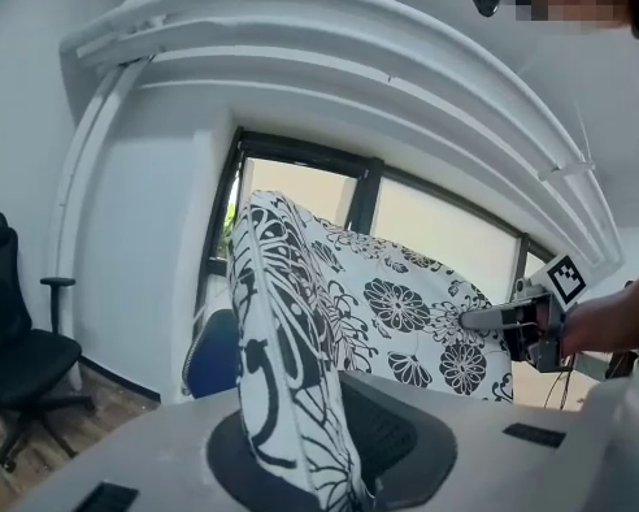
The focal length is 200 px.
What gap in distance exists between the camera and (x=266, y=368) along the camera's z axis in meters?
0.07

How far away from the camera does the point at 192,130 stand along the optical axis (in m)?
0.54

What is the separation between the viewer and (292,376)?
0.221 feet

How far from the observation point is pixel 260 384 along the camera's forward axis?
0.07 metres
